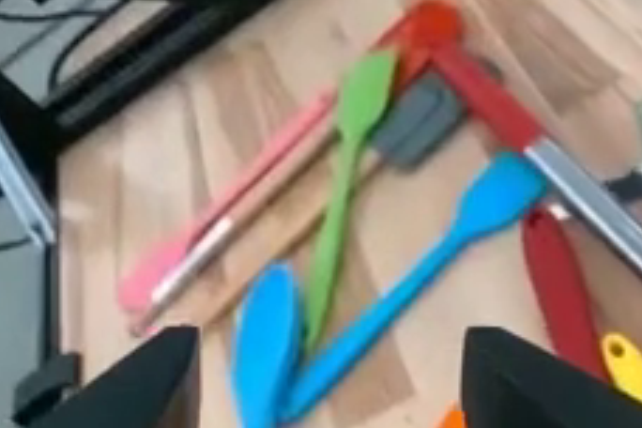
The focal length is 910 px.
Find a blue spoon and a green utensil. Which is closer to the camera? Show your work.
Blue spoon: pixel (508, 190), depth: about 48.2 cm
Green utensil: pixel (364, 94), depth: about 58.7 cm
Compare the depths: 48.2 < 58.7
Answer: blue spoon
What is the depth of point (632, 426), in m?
0.077
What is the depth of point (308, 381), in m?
0.488
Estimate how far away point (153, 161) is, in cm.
72.0
